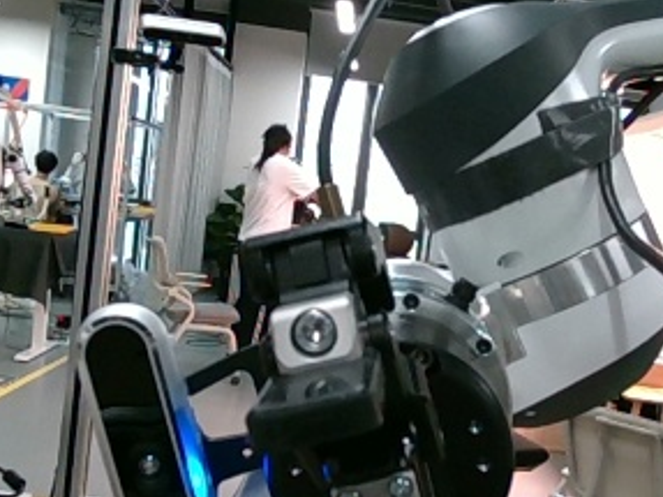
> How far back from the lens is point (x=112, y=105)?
1.352 meters
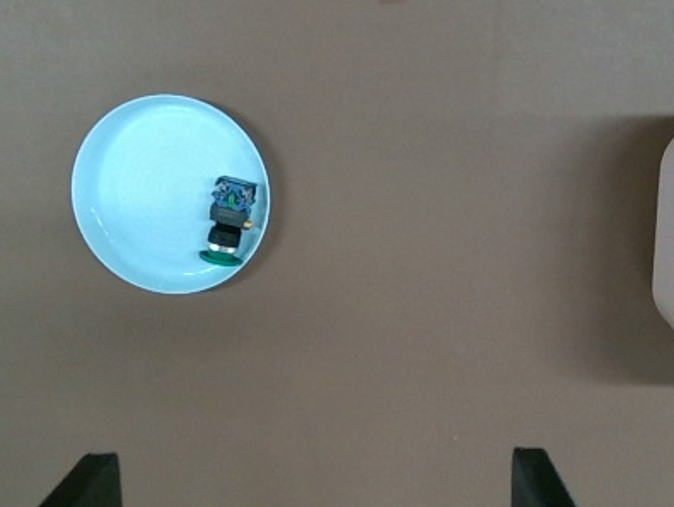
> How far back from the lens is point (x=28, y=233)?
0.647 meters
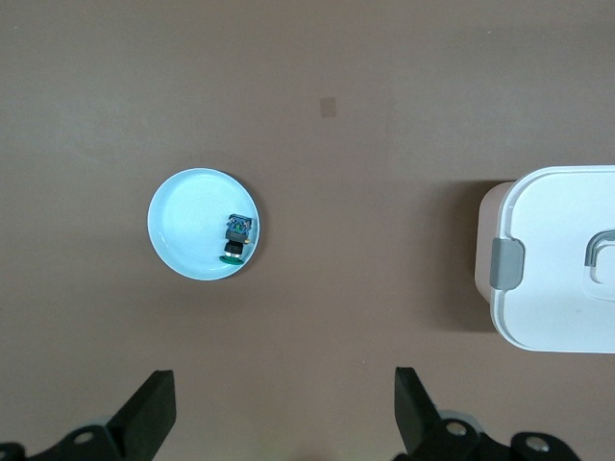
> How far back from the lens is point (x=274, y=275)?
0.632 meters
